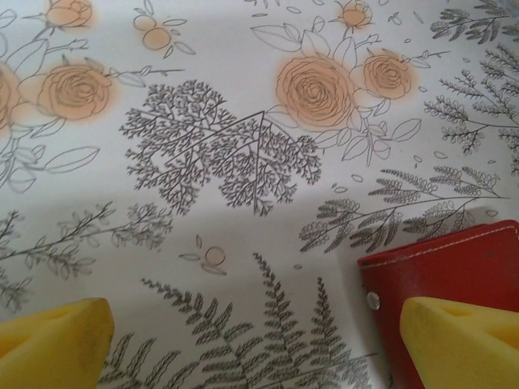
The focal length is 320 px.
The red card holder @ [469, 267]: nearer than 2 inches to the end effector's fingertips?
no
